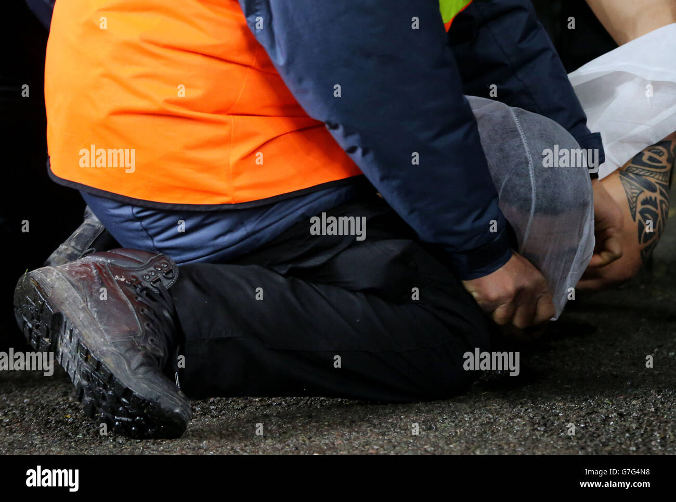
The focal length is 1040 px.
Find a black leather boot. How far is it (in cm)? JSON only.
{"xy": [112, 337], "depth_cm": 127.7}
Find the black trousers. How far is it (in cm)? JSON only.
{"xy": [330, 316], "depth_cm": 139.0}
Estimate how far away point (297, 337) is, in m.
1.37
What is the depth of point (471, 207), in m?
1.37
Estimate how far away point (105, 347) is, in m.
1.27
